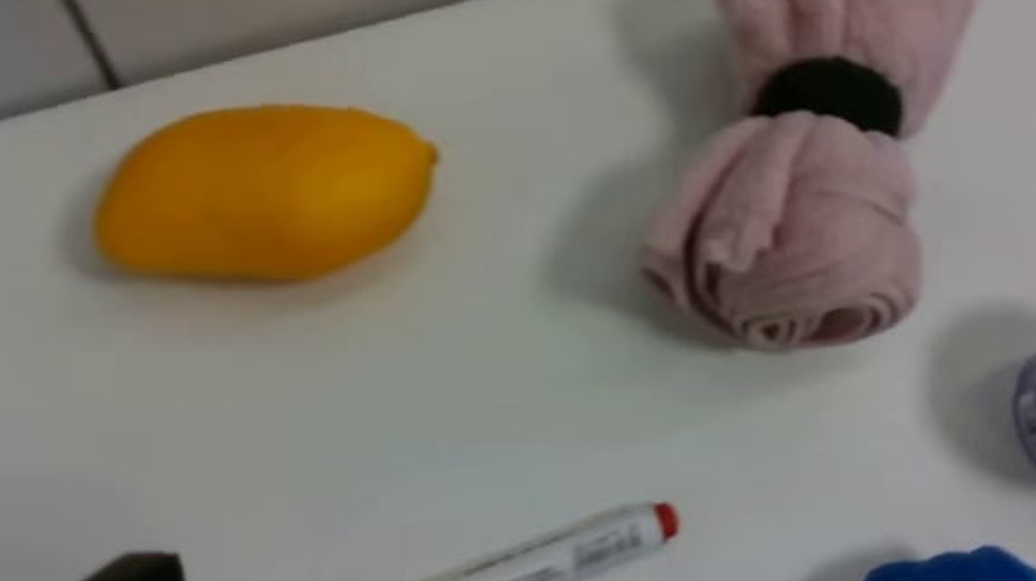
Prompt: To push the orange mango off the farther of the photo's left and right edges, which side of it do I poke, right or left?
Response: left

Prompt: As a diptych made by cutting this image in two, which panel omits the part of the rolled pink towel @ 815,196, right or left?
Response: left

